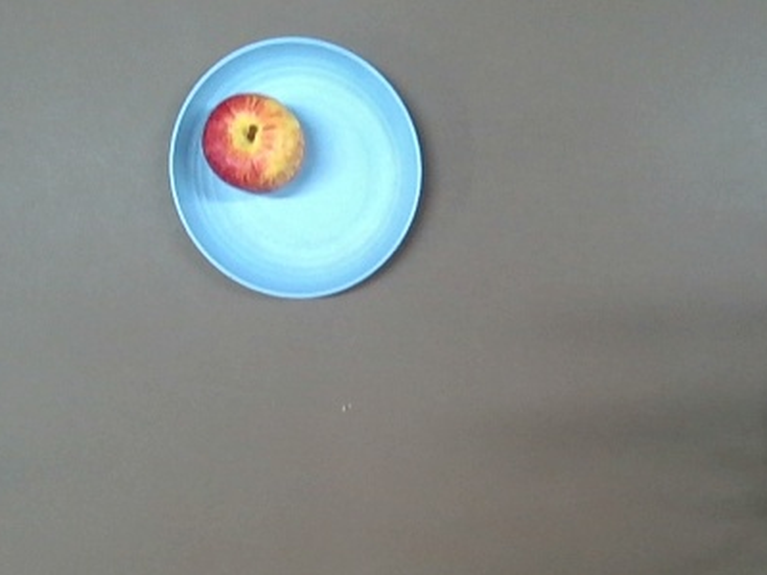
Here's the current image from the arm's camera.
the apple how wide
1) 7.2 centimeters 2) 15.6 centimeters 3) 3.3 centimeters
1)

